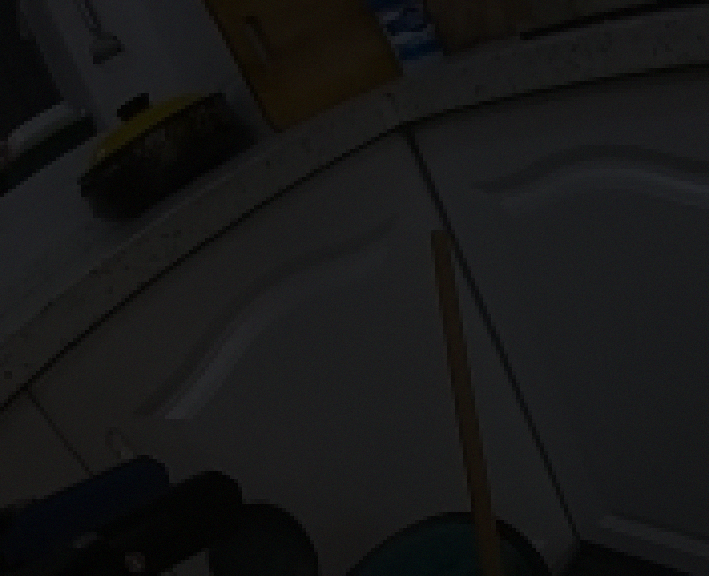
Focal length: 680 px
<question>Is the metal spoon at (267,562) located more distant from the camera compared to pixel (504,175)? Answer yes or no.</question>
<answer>no</answer>
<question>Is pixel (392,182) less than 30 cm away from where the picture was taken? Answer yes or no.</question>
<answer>no</answer>
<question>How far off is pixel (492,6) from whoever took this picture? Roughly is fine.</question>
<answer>98 cm</answer>
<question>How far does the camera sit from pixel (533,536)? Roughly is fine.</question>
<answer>89 cm</answer>
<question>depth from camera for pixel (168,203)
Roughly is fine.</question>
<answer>94 cm</answer>
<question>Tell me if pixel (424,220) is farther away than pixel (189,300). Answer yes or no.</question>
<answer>yes</answer>
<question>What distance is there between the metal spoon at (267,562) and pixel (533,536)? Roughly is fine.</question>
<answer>77 cm</answer>
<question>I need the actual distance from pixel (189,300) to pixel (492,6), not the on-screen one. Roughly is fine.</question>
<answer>67 cm</answer>
